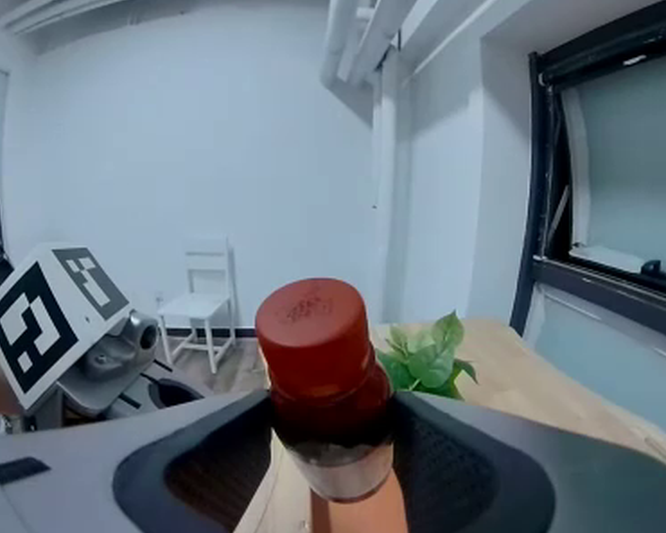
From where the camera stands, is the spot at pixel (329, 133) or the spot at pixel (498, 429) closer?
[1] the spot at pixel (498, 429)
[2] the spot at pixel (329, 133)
[1] the spot at pixel (498, 429)

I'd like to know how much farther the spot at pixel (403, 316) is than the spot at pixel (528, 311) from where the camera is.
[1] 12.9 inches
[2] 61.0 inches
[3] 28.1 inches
[3] 28.1 inches

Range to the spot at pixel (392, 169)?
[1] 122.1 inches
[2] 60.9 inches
[2] 60.9 inches

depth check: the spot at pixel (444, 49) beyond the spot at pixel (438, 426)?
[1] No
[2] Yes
[2] Yes

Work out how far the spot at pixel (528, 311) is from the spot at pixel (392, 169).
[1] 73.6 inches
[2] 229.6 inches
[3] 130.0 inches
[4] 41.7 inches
[4] 41.7 inches

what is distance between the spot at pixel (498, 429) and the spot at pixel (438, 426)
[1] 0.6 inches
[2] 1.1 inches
[1] 0.6 inches

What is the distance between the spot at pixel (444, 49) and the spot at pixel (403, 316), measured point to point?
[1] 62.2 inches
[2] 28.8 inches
[1] 62.2 inches

